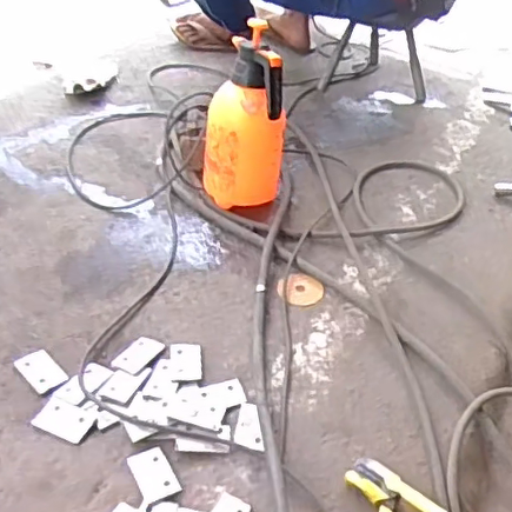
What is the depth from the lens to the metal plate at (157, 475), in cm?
79.3
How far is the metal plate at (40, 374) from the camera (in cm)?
89.7
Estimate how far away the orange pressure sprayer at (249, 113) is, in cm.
118.6
